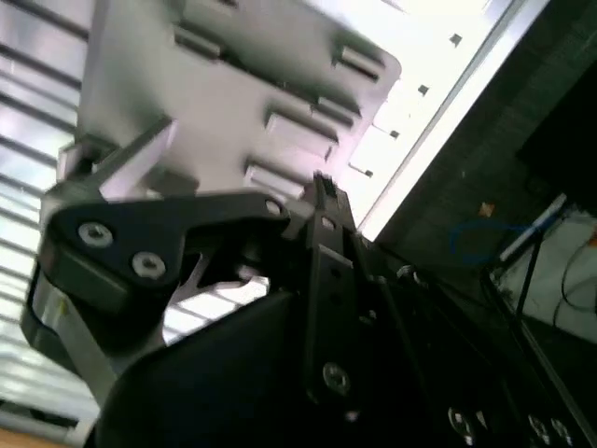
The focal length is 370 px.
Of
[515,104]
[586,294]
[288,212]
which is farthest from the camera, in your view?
[586,294]

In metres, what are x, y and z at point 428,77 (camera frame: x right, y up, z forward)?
(0.099, 0.108, 0.277)

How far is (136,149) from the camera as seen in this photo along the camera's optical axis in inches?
9.44

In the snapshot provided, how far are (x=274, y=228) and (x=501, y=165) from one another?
49.04 inches

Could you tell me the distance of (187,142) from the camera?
1.003 ft

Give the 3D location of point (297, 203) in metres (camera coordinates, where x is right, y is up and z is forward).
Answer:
(0.000, 0.006, 0.138)

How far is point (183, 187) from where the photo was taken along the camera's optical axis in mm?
310

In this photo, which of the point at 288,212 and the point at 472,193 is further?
the point at 472,193

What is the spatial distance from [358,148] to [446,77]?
0.084 m

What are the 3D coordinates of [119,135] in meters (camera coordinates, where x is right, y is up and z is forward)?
(-0.148, 0.071, 0.306)

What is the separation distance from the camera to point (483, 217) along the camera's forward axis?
1263 mm

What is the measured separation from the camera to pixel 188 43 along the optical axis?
246 mm

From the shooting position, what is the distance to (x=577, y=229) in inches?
43.26

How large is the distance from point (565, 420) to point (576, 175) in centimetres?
106.3

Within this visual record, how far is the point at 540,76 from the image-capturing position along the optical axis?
40.04 inches

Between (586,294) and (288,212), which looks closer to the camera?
(288,212)

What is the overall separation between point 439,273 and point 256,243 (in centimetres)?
141.9

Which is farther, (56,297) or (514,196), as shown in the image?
(514,196)

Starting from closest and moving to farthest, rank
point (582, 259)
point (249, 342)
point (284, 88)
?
point (249, 342), point (284, 88), point (582, 259)

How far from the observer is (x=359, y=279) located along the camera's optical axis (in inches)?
4.31

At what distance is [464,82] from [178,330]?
0.390 metres

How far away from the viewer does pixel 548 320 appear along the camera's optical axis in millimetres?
1318

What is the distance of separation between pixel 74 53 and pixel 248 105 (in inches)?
5.46
